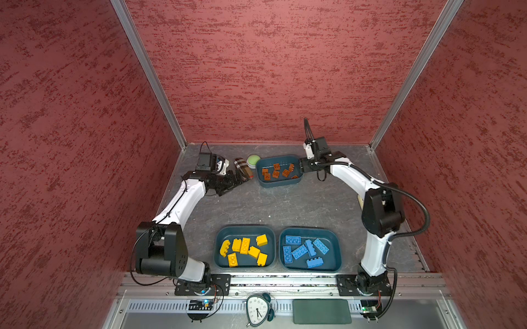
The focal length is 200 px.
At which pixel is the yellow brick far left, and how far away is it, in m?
(224, 248), 0.815 m
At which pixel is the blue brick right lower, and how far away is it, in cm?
(324, 249), 83.6 cm
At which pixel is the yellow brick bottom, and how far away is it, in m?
(261, 260), 0.785 m
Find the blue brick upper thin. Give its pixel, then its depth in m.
(294, 239), 0.849 m
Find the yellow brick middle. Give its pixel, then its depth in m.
(254, 252), 0.809 m
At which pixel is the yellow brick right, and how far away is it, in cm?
(261, 240), 84.3 cm
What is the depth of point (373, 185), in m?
0.55
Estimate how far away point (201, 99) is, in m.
1.04
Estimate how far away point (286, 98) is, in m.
1.03
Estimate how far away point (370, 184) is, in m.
0.55
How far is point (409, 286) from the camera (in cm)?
77.4
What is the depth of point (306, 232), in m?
0.90
